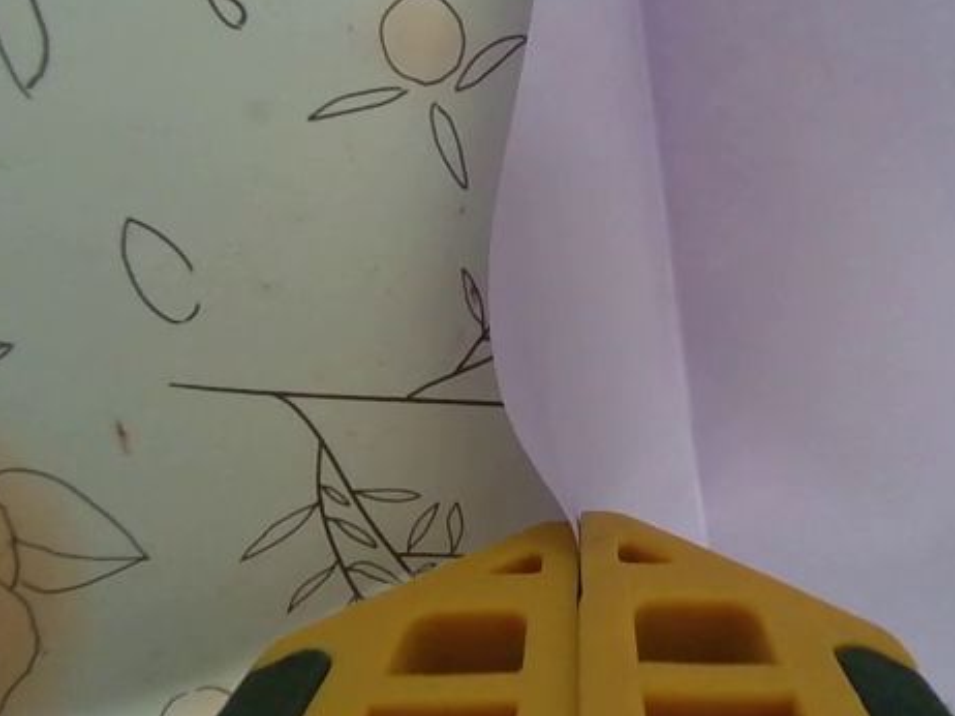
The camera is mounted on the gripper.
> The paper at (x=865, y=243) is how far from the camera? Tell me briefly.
Maybe 4.3 inches.
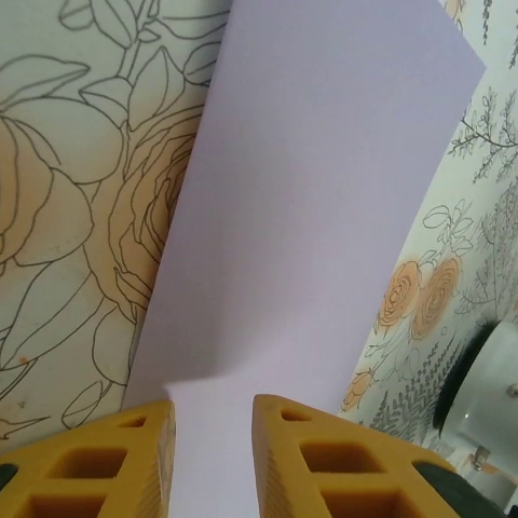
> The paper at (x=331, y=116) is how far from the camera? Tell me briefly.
Maybe 3.6 inches.
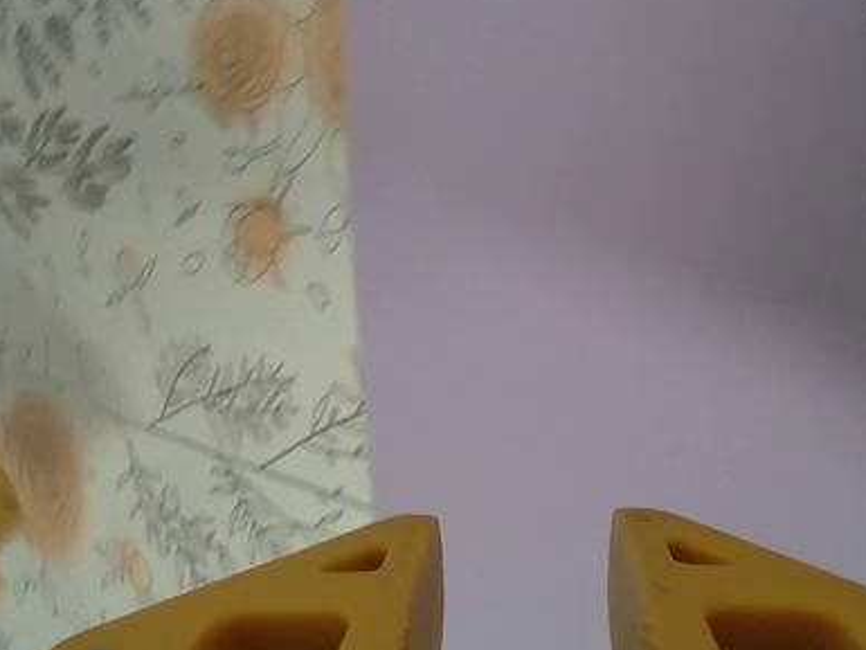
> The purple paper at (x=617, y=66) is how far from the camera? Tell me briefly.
Maybe 5.4 inches.
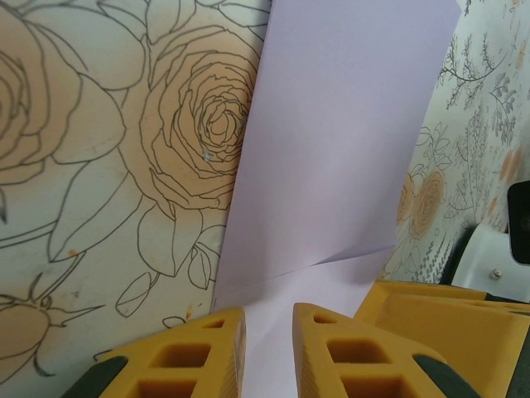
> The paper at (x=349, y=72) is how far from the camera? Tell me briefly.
Maybe 3.7 inches.
